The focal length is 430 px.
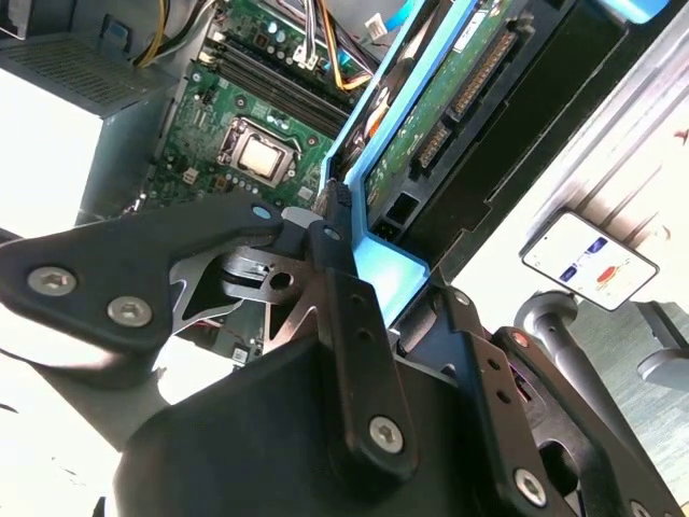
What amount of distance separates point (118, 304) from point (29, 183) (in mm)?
290

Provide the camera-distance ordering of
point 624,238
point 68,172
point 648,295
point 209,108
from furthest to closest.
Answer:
point 648,295 > point 624,238 > point 209,108 > point 68,172

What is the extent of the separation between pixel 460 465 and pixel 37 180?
12.70 inches

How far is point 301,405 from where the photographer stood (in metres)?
0.067

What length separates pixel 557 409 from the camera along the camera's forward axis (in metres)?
0.095

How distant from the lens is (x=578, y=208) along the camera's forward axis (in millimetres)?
468

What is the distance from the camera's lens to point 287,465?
0.190 feet

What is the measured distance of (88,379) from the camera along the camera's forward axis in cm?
6.1

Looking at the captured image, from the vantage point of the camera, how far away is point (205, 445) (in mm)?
55

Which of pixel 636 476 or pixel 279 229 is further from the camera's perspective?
pixel 279 229

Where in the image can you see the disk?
(431, 120)

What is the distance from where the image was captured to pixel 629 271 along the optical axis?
0.499m

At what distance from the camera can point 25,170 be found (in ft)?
0.923

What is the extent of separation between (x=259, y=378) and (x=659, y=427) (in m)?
2.504

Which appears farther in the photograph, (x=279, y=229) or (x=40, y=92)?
(x=40, y=92)

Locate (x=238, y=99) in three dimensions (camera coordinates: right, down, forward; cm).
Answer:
(-9.7, -14.5, 39.4)

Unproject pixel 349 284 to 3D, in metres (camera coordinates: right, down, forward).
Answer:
(0.001, 0.006, 0.092)

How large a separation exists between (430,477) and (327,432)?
1.9 cm
